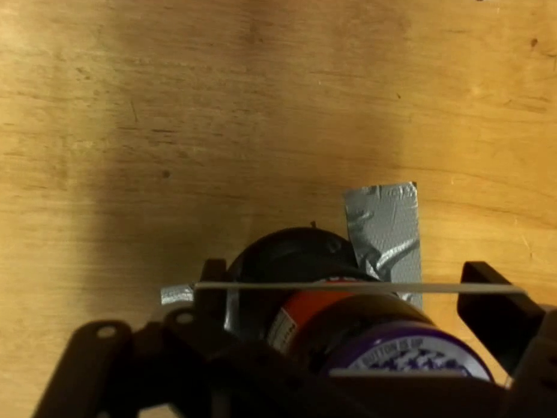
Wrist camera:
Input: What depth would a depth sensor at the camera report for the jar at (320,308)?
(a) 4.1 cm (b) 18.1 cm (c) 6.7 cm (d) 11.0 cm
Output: b
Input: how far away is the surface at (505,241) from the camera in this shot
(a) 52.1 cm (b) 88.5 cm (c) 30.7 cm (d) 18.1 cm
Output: c
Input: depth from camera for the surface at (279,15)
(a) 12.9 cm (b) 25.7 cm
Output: b
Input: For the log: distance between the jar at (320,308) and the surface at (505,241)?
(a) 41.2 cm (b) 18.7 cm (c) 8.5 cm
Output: b
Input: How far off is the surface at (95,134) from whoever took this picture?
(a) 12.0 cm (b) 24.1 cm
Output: b
